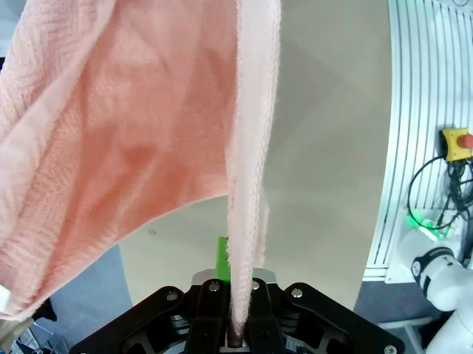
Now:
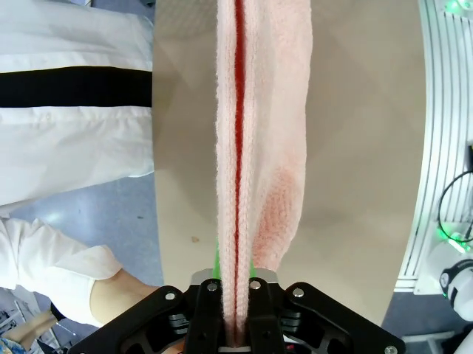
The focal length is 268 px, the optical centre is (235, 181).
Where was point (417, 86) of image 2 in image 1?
[381, 68]
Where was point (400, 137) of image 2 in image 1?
[363, 121]
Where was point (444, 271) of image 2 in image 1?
[415, 260]
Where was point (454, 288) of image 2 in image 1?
[427, 277]
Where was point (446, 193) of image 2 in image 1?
[416, 179]
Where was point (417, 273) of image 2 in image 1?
[388, 261]
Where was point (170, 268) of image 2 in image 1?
[130, 262]
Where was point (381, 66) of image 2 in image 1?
[343, 47]
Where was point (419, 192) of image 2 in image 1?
[386, 179]
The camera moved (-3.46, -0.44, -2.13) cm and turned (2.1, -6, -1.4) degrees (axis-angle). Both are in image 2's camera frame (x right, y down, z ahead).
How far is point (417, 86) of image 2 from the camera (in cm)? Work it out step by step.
In image 1: (381, 68)
Lens distortion: too large to triangulate
Depth ≈ 42.9 cm
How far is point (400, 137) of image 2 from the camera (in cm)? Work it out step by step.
In image 1: (363, 121)
Lens distortion: too large to triangulate
Depth ≈ 46.2 cm
